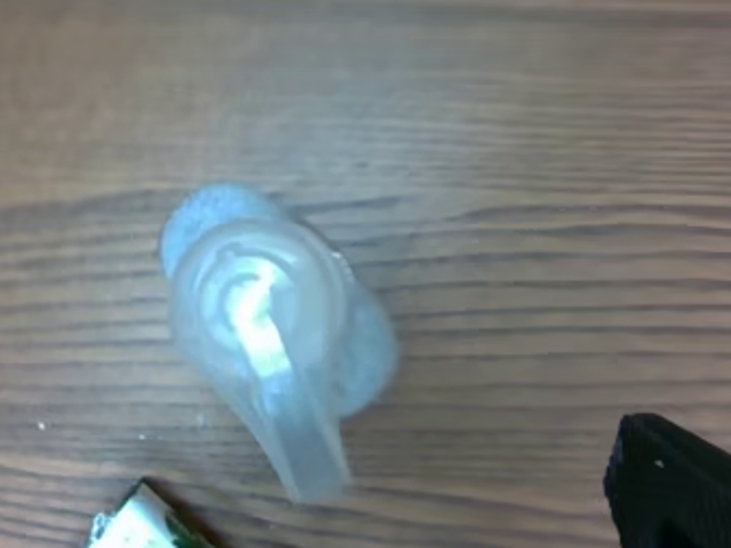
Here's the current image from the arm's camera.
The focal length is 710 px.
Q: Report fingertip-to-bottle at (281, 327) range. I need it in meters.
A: Around 0.090 m.
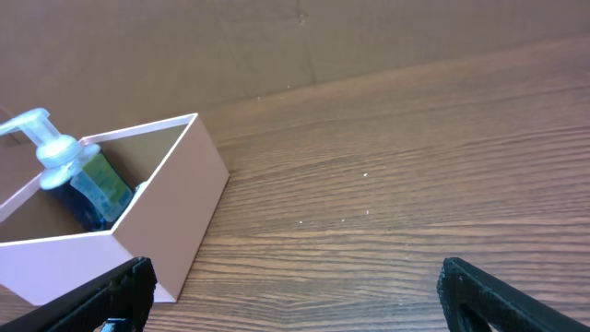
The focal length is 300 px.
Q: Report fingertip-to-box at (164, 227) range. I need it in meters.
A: Around 0.222 m.
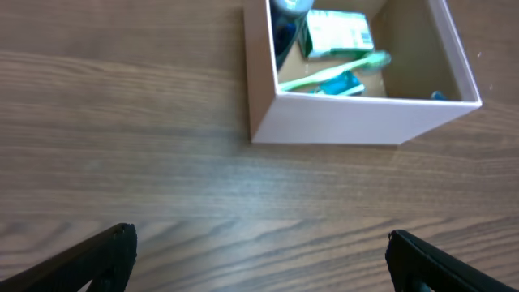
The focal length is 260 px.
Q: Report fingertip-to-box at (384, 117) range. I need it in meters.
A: Around 0.181 m.
